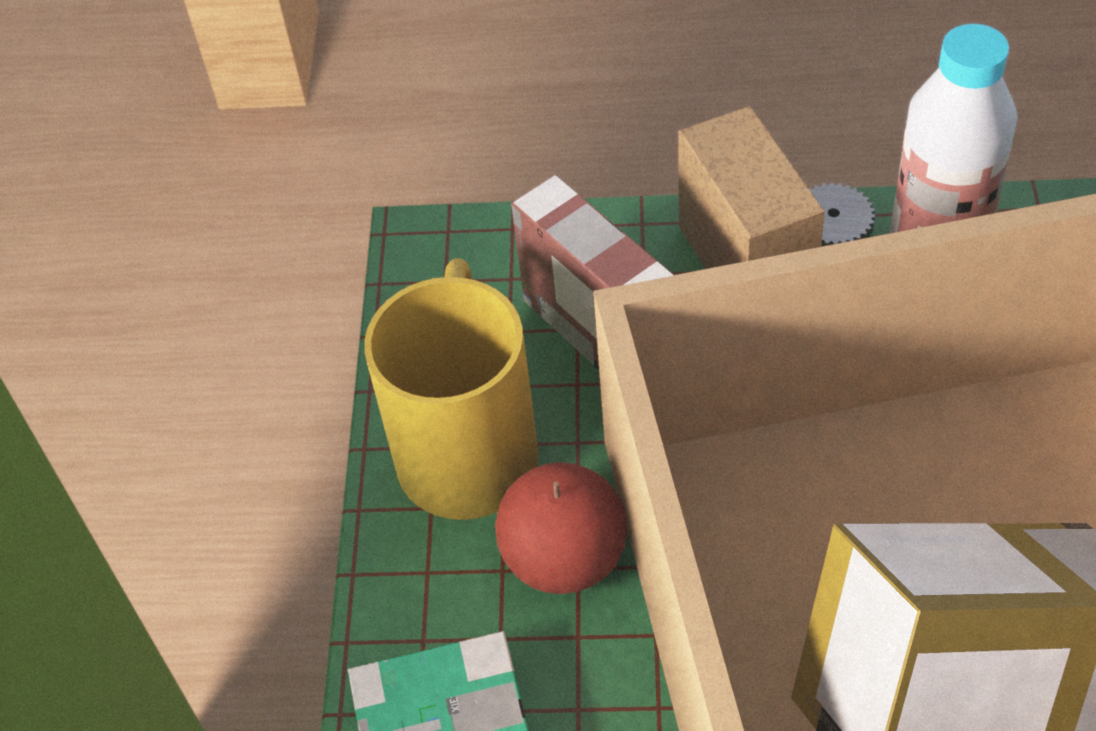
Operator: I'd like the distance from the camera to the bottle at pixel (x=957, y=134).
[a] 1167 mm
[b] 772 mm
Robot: b
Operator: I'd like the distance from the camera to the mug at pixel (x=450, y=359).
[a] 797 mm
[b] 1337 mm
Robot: a
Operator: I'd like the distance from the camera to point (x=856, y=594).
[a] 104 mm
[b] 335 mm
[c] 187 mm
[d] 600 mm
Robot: d
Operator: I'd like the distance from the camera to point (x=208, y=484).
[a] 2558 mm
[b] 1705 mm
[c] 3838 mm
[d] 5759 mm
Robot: b
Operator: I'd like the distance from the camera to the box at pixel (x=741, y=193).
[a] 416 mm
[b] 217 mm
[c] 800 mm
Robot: c
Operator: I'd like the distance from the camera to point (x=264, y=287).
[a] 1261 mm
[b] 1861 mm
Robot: b
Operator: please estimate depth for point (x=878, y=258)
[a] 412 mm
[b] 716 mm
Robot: b
